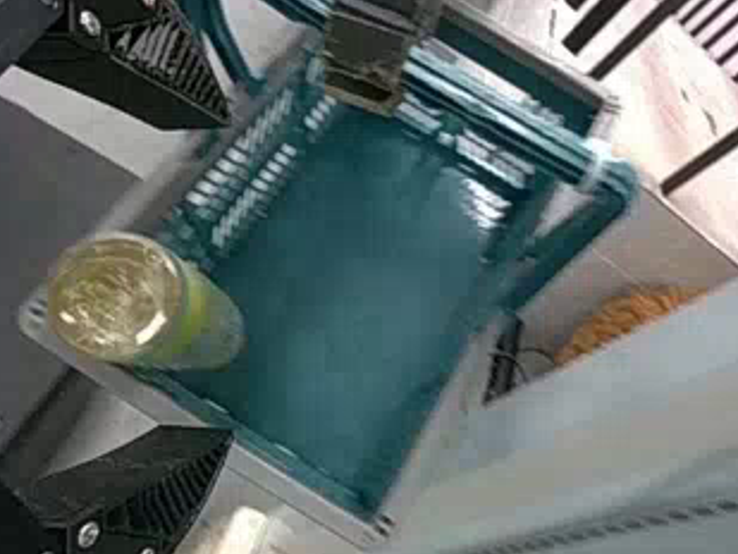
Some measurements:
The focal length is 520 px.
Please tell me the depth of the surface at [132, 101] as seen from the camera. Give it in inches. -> 6
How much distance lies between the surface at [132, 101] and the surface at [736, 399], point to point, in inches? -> 9
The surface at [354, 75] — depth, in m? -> 0.18
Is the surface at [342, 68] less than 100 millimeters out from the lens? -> no
